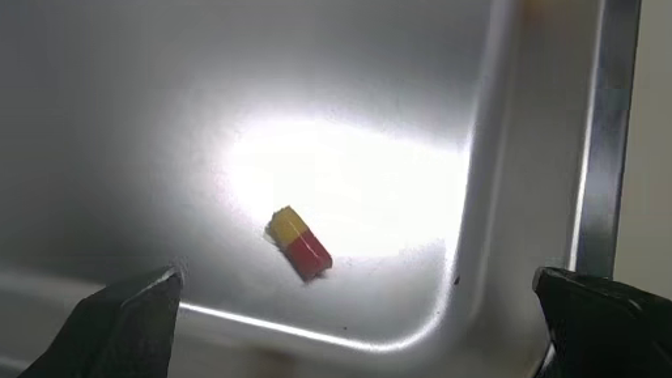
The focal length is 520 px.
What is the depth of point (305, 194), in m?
0.13
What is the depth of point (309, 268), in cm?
12.6
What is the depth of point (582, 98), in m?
0.12
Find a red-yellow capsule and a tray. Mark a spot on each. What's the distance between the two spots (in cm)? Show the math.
Red-yellow capsule: pixel (301, 243), depth ~ 12.5 cm
Tray: pixel (598, 158), depth ~ 11.5 cm
Offset across the image ~ 6.9 cm
Depth offset = 12.5 - 11.5 = 1.0 cm
Total distance = sqrt(offset across the image**2 + depth offset**2) = sqrt(6.9**2 + 1.0**2) = 7.0 cm
